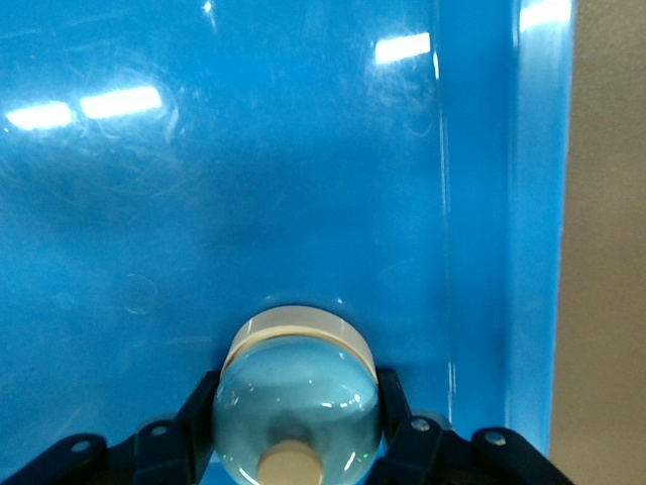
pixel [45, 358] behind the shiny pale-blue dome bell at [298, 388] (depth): 3.8 centimeters
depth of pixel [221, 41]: 11.7 centimeters
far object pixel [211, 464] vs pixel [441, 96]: pixel [211, 464]
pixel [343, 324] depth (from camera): 14.1 centimeters
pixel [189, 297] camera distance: 14.5 centimeters
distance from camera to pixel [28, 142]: 13.0 centimeters
